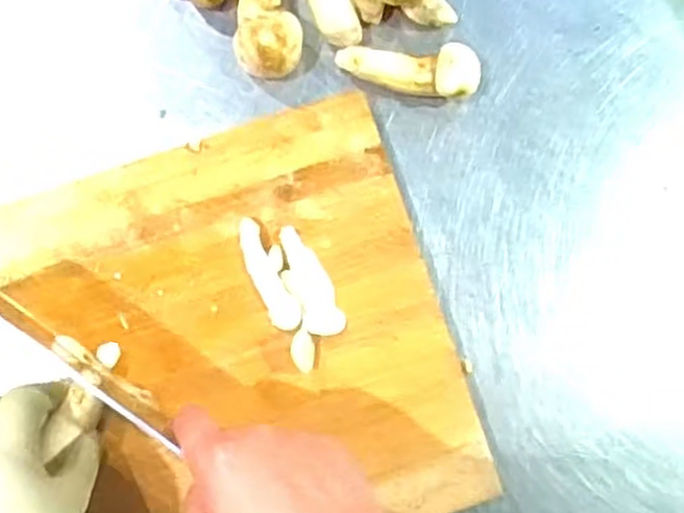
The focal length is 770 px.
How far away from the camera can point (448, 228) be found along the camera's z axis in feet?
1.72

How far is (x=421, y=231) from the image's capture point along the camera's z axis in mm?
523

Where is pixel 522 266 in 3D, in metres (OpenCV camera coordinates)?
(0.123, 0.007, 0.525)

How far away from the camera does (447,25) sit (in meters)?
0.52

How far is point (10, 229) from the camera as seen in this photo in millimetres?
497

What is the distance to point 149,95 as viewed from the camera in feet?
1.74

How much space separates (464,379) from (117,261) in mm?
239

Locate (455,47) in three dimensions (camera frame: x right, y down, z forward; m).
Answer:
(0.074, -0.137, 0.506)

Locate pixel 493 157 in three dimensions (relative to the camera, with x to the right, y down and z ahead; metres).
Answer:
(0.104, -0.068, 0.529)

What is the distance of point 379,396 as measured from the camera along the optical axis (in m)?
0.50

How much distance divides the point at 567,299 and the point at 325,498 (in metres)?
0.24

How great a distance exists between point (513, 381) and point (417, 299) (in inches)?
3.43

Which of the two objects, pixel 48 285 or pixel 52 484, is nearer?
pixel 52 484

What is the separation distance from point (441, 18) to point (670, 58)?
0.16 m

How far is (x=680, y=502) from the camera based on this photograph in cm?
51.7

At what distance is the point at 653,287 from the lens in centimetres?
52.8

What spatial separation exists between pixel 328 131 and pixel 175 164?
0.10 m

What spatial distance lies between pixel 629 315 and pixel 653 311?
1.7cm

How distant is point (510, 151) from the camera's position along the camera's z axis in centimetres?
53.0

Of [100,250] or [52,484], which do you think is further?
[100,250]

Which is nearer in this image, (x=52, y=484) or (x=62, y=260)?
(x=52, y=484)
